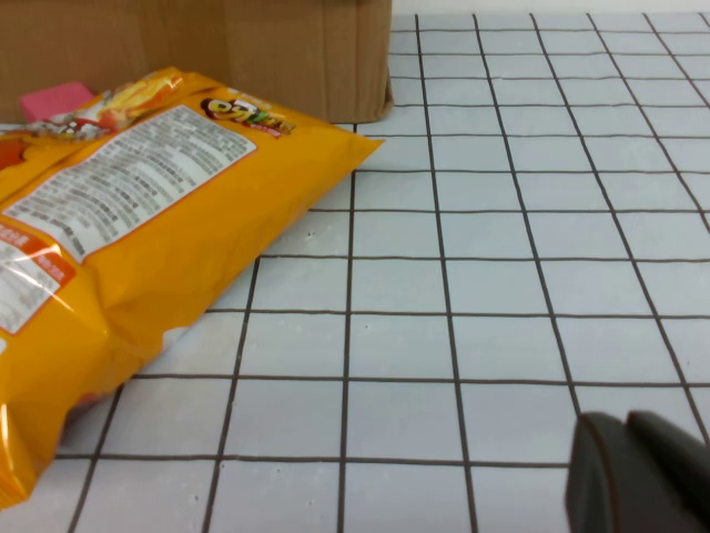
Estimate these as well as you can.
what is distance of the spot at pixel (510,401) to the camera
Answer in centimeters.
28.0 centimeters.
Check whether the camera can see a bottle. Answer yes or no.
No.
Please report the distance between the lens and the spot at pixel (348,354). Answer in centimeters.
29.7 centimeters.
